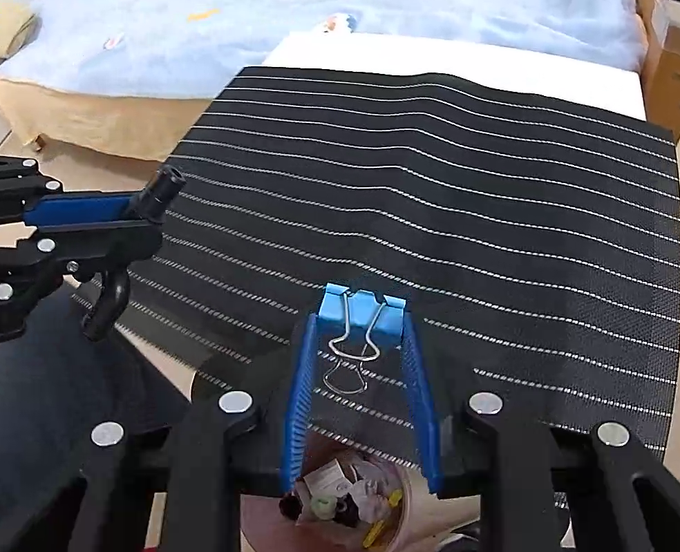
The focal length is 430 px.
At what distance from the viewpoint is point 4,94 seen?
1.014 meters

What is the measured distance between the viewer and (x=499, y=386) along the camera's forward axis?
0.213 metres

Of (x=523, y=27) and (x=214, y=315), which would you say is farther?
(x=523, y=27)

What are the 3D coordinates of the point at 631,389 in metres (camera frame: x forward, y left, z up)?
(0.191, -0.159, -0.069)

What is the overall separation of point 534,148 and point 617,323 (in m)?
0.145

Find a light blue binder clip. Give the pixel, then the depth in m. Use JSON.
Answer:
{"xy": [361, 313], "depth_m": 0.128}

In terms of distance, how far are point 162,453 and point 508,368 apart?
7.48 inches

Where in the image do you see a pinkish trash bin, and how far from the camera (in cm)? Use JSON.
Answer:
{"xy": [327, 538], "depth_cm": 56.3}

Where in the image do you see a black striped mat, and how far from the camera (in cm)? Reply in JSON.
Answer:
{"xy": [460, 200], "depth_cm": 27.5}

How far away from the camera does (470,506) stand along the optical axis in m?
0.580

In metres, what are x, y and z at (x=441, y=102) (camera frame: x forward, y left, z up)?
(0.321, -0.084, 0.141)

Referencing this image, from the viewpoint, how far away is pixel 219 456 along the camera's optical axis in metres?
0.069

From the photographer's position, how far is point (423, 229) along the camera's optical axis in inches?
10.64

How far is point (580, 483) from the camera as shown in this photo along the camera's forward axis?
66 millimetres

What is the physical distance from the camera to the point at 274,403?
0.280 feet

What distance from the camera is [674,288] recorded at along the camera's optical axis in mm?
209

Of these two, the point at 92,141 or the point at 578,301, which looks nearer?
the point at 578,301

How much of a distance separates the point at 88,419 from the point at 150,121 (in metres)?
0.623

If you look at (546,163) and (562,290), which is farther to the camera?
(546,163)

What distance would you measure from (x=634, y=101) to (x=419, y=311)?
27.5cm
